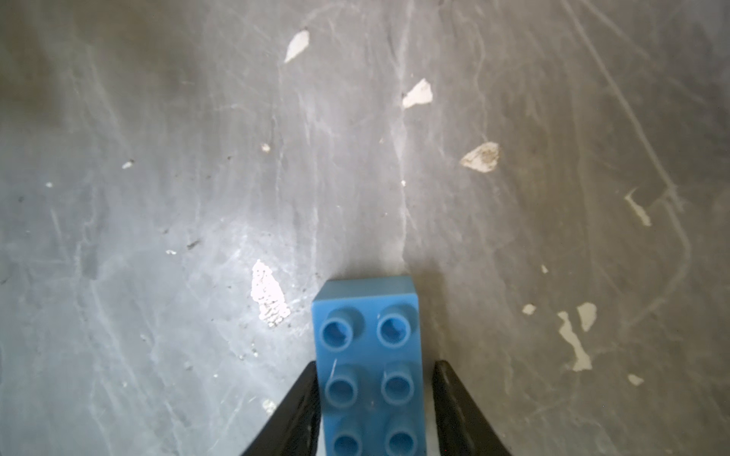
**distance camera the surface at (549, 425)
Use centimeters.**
Approx. 10 centimeters.

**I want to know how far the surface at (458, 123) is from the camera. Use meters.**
Approx. 0.09 meters.

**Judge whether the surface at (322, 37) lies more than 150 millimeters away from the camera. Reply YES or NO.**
NO.

